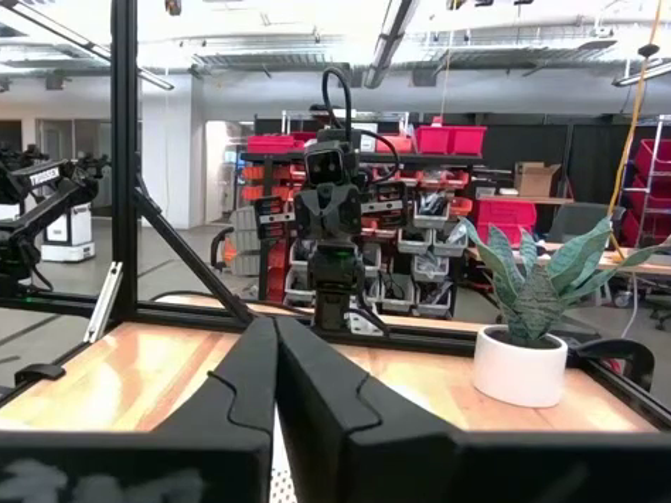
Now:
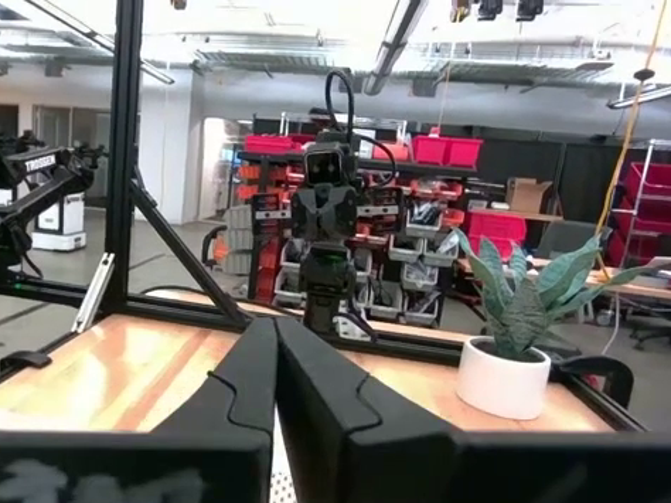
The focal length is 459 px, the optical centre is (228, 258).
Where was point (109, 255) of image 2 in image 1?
[117, 264]
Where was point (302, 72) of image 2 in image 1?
[300, 70]
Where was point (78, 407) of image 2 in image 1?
[94, 417]
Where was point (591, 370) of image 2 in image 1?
[611, 353]
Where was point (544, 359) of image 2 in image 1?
[560, 345]
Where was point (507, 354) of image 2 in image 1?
[522, 342]
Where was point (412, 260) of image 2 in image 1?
[422, 251]
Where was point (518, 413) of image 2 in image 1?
[536, 400]
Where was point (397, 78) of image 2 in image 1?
[396, 70]
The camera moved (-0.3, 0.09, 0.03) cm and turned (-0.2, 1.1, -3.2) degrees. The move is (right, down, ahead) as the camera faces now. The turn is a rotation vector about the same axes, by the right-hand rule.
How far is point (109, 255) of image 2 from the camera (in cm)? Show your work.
Same point in image 1: (117, 264)
Lens distortion: small
Without the rotation = (117, 264) rotated by (0.2, -1.1, 3.2) degrees = (108, 256)
Parallax in x = 108 − 109 = -1 px, too small to triangulate
Depth ≈ 81.9 cm
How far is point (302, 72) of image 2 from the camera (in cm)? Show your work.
Same point in image 1: (300, 70)
Lens distortion: small
Without the rotation = (300, 70) rotated by (0.2, -1.1, 3.2) degrees = (301, 73)
Parallax in x = 301 − 302 = -1 px, too small to triangulate
Depth ≈ 557.1 cm
